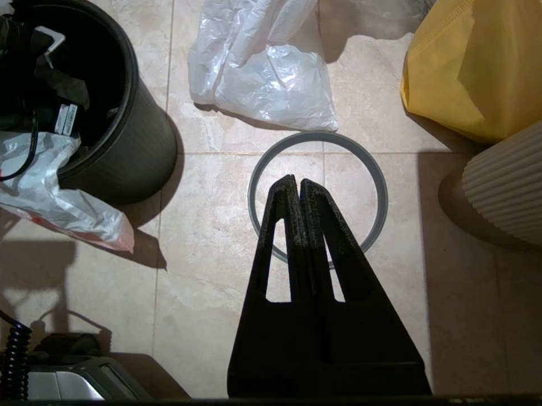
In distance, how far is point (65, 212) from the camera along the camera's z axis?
0.418 metres

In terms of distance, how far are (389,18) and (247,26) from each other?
343 mm

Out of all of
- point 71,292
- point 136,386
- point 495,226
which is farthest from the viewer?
point 71,292

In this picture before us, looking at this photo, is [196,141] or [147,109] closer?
[147,109]

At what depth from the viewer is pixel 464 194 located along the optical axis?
572 mm

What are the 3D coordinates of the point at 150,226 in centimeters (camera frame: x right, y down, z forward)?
(-22.3, 4.5, 66.6)

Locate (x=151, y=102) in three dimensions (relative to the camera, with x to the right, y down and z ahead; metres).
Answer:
(-0.166, -0.139, 0.501)

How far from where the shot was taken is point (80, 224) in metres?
0.435

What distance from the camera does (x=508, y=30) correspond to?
1.492 ft

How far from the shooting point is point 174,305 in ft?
2.109

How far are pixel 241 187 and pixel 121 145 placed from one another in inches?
10.81

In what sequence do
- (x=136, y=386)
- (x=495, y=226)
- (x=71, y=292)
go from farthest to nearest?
(x=71, y=292) > (x=495, y=226) > (x=136, y=386)

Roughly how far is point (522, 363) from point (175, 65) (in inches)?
33.14

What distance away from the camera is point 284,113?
647mm

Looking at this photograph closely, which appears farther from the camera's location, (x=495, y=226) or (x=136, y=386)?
(x=495, y=226)

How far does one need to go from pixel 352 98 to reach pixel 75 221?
0.524 m

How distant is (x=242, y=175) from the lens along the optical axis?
679mm

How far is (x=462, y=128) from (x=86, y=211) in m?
0.592

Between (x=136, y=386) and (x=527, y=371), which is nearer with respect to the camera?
(x=136, y=386)

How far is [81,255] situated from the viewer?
658 millimetres

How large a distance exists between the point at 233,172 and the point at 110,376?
0.388 metres

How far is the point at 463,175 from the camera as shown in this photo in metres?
0.577

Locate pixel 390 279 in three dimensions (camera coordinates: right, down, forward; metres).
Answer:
(0.213, 0.137, 0.646)
